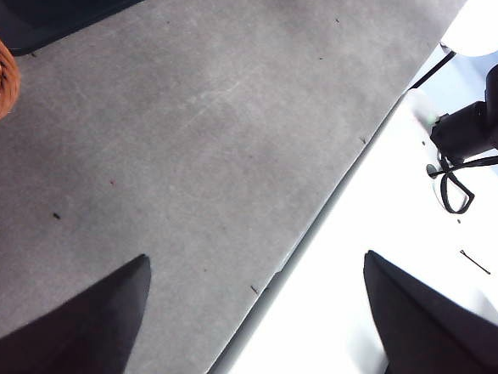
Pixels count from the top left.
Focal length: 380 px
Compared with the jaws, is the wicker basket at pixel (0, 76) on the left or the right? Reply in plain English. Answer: Left!
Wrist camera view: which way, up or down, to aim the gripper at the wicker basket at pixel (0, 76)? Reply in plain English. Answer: Go up.
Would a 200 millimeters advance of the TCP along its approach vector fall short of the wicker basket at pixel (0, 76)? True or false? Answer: False.
